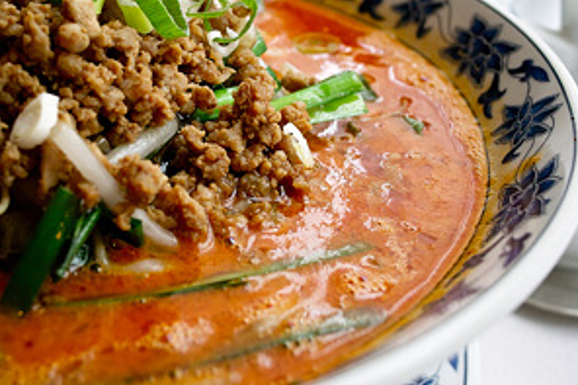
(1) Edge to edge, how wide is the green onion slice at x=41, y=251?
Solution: approx. 0.007 m
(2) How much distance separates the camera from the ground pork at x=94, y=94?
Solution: approx. 0.289 m
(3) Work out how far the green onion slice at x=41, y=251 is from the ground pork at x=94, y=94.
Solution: approx. 0.042 m
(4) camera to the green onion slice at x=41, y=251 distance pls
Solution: approx. 0.273 m
